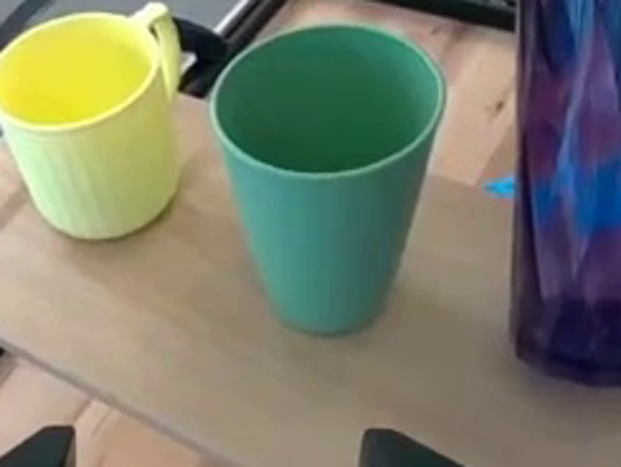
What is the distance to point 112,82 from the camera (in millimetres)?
434

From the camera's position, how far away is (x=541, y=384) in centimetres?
37.7

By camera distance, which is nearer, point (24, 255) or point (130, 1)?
point (24, 255)

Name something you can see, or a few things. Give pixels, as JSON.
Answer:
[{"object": "yellow handled mug", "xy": [89, 118]}, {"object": "small green cup", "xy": [328, 166]}]

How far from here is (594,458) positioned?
1.164 ft

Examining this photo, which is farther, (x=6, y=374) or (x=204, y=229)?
(x=6, y=374)

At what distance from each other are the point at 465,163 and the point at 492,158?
0.070ft

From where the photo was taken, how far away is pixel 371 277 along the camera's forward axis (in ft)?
1.186

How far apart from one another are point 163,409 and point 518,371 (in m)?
0.160

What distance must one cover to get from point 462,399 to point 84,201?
0.671 feet

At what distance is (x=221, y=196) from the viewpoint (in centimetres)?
45.5

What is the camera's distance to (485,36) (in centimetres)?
76.7

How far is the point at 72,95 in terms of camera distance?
43.3 cm

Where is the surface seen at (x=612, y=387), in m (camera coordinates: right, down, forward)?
(0.124, 0.065, 0.366)

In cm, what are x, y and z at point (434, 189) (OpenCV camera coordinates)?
(6.2, -2.2, 45.3)

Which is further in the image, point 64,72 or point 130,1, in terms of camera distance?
point 130,1

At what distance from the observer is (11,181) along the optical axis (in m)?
0.473

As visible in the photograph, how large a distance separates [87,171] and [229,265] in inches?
3.43
